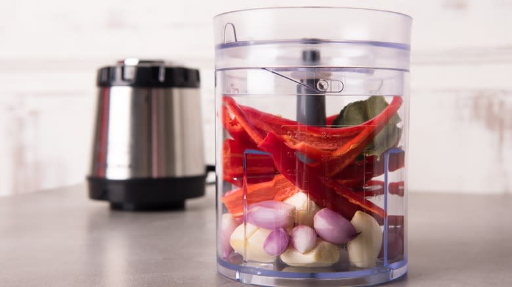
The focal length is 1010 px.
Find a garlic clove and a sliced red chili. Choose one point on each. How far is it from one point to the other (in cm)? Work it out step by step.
Garlic clove: at (312, 256), depth: about 58.4 cm
Sliced red chili: at (316, 181), depth: about 58.9 cm
Gap in the image plane: about 4.3 cm
Depth gap = 58.9 - 58.4 = 0.5 cm
Straight-line distance = sqrt(gap in the image plane^2 + depth gap^2) = sqrt(4.3^2 + 0.5^2) = 4.3 cm
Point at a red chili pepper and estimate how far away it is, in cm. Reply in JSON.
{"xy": [315, 135], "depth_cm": 58.9}
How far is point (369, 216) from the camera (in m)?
0.601
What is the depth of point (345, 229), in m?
0.585
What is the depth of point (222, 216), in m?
0.637
